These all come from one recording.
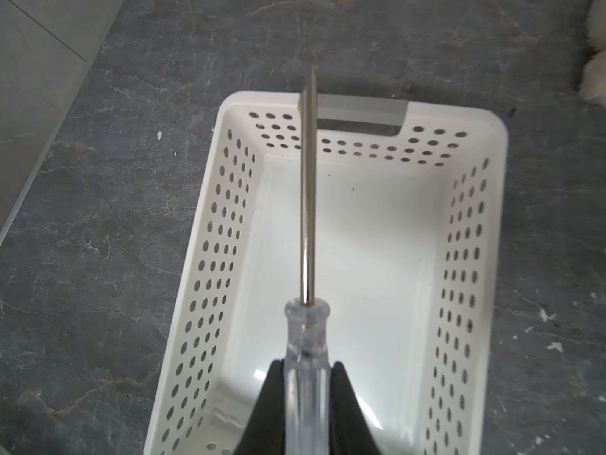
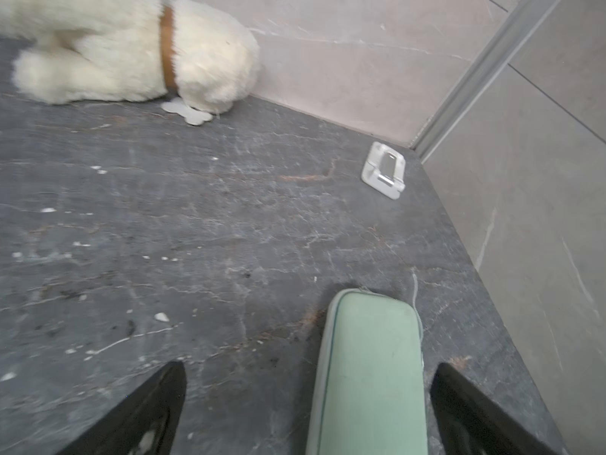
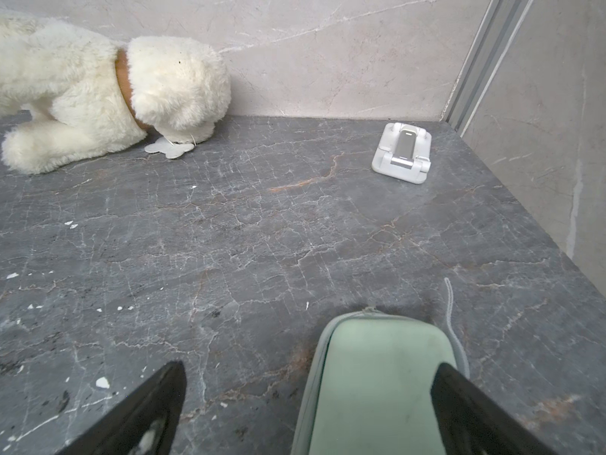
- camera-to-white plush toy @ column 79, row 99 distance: 10.2 inches
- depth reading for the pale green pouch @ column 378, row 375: 5.4 inches
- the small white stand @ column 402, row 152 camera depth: 12.5 inches
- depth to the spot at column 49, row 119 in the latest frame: 10.9 inches
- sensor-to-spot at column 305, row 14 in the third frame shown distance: 13.6 inches
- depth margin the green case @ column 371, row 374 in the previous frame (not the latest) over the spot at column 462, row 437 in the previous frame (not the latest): 4.3 inches
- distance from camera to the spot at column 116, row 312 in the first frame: 11.8 inches
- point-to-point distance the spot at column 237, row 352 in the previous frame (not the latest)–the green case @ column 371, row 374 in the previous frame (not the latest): 4.0 inches
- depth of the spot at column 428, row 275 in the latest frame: 8.7 inches
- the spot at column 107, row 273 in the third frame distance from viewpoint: 8.3 inches
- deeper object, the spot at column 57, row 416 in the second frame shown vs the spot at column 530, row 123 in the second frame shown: the spot at column 530, row 123 in the second frame shown
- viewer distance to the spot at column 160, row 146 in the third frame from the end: 12.6 inches
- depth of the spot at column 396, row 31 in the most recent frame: 14.3 inches
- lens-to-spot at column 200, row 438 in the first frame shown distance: 9.2 inches
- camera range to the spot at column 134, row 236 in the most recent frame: 9.3 inches
